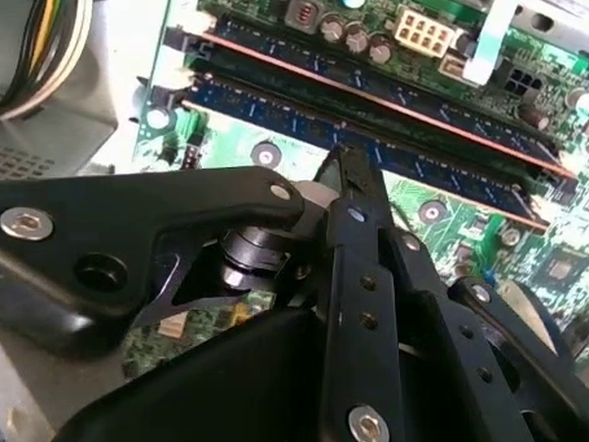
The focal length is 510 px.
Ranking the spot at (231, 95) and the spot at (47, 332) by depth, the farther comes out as the spot at (231, 95).
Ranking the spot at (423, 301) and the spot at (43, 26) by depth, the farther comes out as the spot at (43, 26).
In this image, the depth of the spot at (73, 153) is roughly 0.183 metres.
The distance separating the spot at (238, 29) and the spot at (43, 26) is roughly 0.069 metres.
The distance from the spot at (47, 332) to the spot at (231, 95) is 0.119 metres.
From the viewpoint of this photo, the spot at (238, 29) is 0.166 metres away.
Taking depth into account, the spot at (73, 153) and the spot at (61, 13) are 0.048 metres apart.
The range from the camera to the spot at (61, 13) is 0.177 metres.
